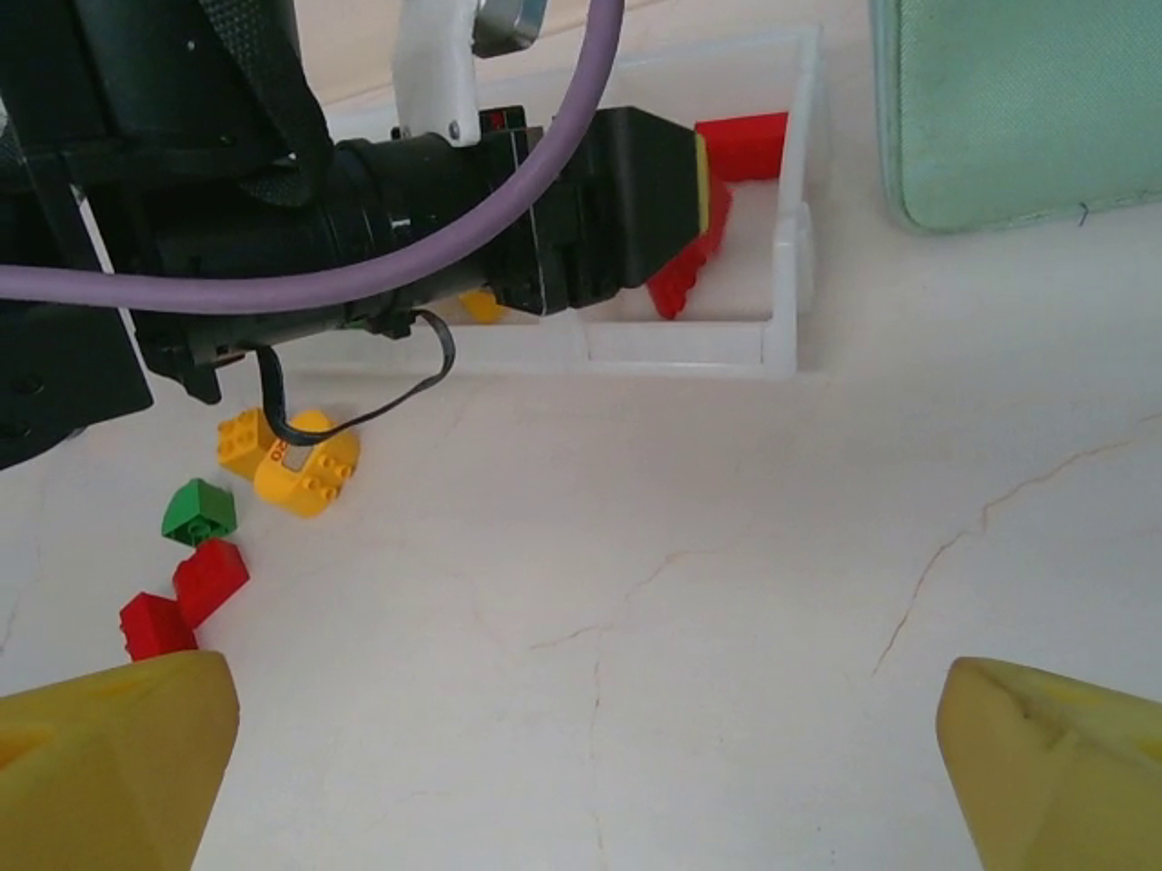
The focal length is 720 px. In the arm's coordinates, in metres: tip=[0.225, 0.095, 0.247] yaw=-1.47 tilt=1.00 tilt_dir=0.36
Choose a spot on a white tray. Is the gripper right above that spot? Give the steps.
White tray: pixel (736, 327)
Spot straight below the gripper: (796, 773)
Gap right in the picture: about 0.002 m
Gap up in the picture: about 0.190 m
Picture right, in the arm's axes = (cos(yaw), sin(yaw)) = (cos(-1.47), sin(-1.47)) = (0.101, -0.995)
Picture up, in the arm's axes = (-sin(yaw), cos(yaw)) = (0.995, 0.101)
Move = gap right * picture right + gap up * picture up = 0.002 * (0.101, -0.995) + 0.190 * (0.995, 0.101) = (0.189, 0.017) m
New position = tip + move = (0.225, 0.095) + (0.189, 0.017) = (0.414, 0.112) m
Distance to move = sqrt(0.189^2 + 0.017^2) = 0.190 m
Lined up (within 0.02 m)? 0.190 >= 0.02, so no
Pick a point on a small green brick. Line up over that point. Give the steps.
Small green brick: pixel (200, 516)
Spot straight below the gripper: (796, 773)
Gap right in the picture: about -0.340 m
Gap up in the picture: about 0.147 m
Picture right, in the arm's axes = (cos(yaw), sin(yaw)) = (cos(-1.47), sin(-1.47)) = (0.101, -0.995)
Picture up, in the arm's axes = (-sin(yaw), cos(yaw)) = (0.995, 0.101)
Move = gap right * picture right + gap up * picture up = -0.340 * (0.101, -0.995) + 0.147 * (0.995, 0.101) = (0.112, 0.353) m
New position = tip + move = (0.225, 0.095) + (0.112, 0.353) = (0.337, 0.448) m
Distance to move = sqrt(0.112^2 + 0.353^2) = 0.370 m
Already lined up (within 0.02 m)? 0.370 >= 0.02, so no
